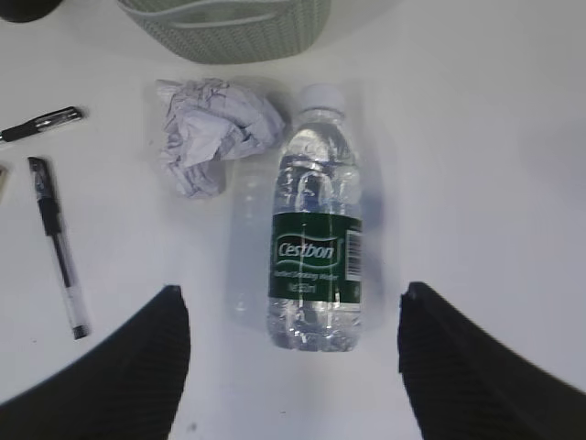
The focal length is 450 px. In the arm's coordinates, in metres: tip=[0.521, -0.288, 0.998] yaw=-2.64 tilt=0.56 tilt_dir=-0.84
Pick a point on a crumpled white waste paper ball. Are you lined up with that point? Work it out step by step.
Crumpled white waste paper ball: pixel (211, 130)
Spot straight below the gripper: (321, 274)
Error right in the image ~ -0.074 m
Error up in the image ~ 0.096 m
Image right, in the arm's axes = (cos(yaw), sin(yaw)) = (cos(-2.64), sin(-2.64)) = (-0.877, -0.481)
Image up, in the arm's axes = (-sin(yaw), cos(yaw)) = (0.481, -0.877)
Move = error right * image right + error up * image up = -0.074 * (-0.877, -0.481) + 0.096 * (0.481, -0.877) = (0.111, -0.049) m
Goal = tip + move = (0.521, -0.288) + (0.111, -0.049) = (0.632, -0.337) m
Distance to move = sqrt(0.111**2 + (-0.049)**2) = 0.121 m
Lined up (within 0.02 m)? 0.121 >= 0.02, so no
